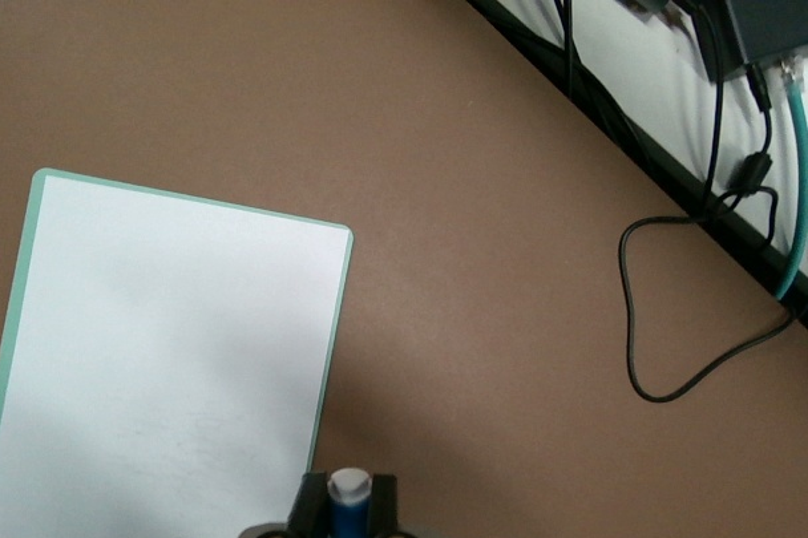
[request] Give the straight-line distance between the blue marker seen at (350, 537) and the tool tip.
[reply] 1.6 centimetres.
